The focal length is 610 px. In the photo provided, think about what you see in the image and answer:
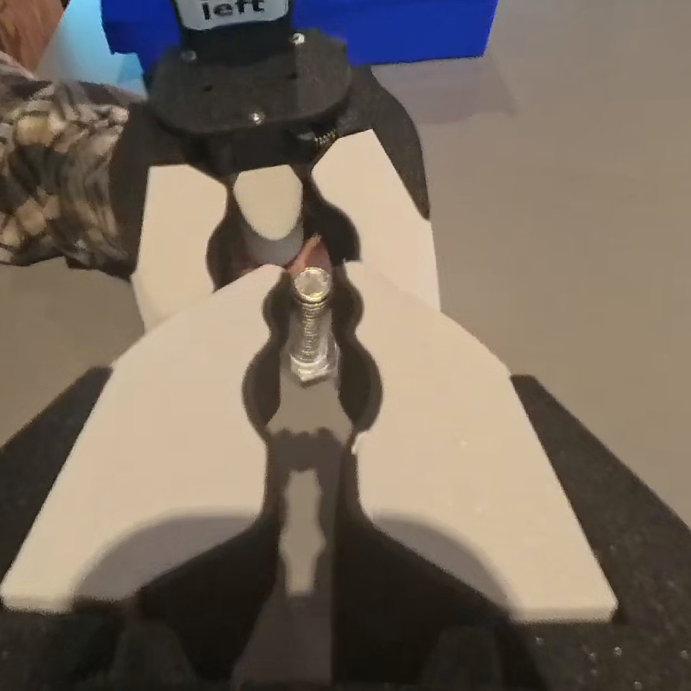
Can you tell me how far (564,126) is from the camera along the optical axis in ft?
1.35

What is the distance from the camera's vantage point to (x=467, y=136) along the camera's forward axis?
1.338 feet

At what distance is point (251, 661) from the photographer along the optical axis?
217 mm

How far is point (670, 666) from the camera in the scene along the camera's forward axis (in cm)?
6.2

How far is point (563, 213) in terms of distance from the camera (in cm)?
35.7

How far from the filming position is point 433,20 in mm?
440

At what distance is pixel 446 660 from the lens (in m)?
0.06

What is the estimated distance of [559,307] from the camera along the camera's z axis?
314mm
